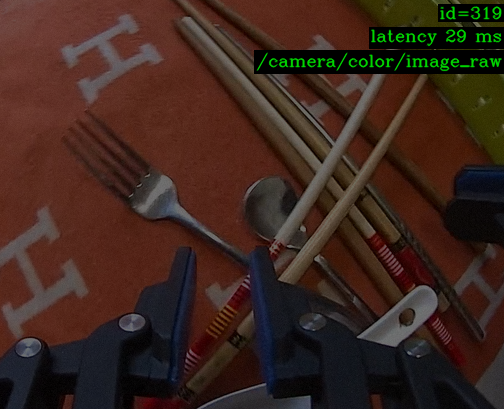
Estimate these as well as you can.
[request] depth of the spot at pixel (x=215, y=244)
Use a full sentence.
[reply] Relative to the camera, the spot at pixel (x=215, y=244) sits at a depth of 14.4 cm.
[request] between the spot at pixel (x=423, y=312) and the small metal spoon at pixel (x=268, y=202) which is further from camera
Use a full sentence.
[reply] Comparing how far the spot at pixel (x=423, y=312) and the small metal spoon at pixel (x=268, y=202) are from the camera, the farther is the small metal spoon at pixel (x=268, y=202).
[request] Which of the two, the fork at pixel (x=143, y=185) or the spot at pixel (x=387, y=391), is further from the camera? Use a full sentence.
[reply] Out of the fork at pixel (x=143, y=185) and the spot at pixel (x=387, y=391), the one further from the camera is the fork at pixel (x=143, y=185).
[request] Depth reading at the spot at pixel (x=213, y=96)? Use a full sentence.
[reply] The spot at pixel (x=213, y=96) lies at roughly 16.3 cm from the camera.
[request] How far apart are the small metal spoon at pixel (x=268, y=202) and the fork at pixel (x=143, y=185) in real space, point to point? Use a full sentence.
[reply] As the crow flies, the small metal spoon at pixel (x=268, y=202) to the fork at pixel (x=143, y=185) is 5.5 cm.
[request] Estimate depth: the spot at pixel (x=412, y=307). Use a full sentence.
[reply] The z-distance from the camera to the spot at pixel (x=412, y=307) is 11.8 cm.
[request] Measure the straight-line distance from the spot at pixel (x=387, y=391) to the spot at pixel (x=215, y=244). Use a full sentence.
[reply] From the spot at pixel (x=387, y=391) to the spot at pixel (x=215, y=244) it is 9.3 cm.
